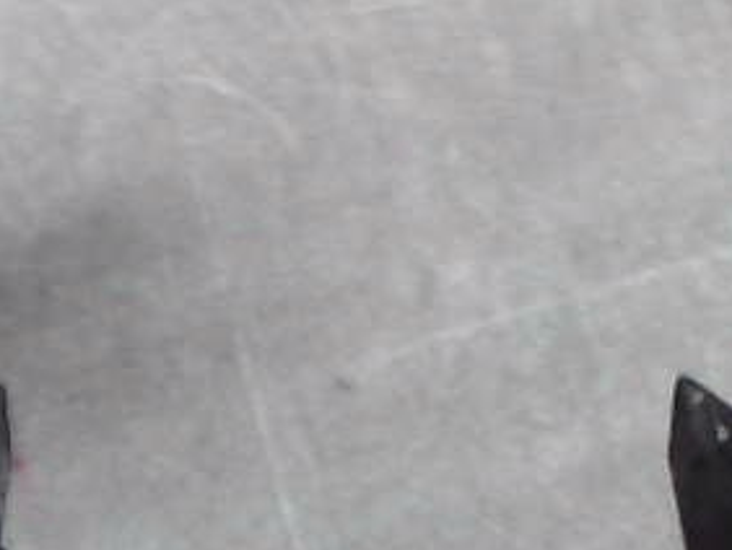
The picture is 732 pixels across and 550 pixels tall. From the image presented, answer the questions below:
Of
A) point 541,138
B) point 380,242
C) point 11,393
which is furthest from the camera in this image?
point 541,138

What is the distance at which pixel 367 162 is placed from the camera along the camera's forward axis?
27.6cm

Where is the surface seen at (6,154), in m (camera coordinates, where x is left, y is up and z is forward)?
(0.075, 0.025, 0.244)

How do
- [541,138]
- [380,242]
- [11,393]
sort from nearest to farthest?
[11,393], [380,242], [541,138]

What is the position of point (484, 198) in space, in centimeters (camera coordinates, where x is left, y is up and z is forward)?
(-2.9, 1.9, 28.6)

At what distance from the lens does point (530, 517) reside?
0.273 m

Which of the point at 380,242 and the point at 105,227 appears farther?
the point at 380,242

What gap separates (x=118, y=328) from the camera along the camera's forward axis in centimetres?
24.6

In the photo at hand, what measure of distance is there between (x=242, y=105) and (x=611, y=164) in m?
0.099

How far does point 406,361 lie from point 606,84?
96 mm

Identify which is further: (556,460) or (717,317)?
(717,317)

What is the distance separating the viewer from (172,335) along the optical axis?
25.0 centimetres

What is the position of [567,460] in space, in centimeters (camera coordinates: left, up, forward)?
(-4.6, -4.2, 28.0)

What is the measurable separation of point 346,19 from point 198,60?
4.0 centimetres

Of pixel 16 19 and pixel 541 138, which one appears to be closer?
pixel 16 19

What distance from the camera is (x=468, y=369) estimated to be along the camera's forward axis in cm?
27.5

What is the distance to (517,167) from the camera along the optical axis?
0.292 meters

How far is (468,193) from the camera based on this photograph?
0.936 feet

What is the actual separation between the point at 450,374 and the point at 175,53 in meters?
0.096

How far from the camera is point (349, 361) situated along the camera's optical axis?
0.264 meters

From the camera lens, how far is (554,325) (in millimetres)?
286

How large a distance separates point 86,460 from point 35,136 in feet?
0.222

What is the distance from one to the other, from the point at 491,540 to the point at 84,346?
0.099 metres
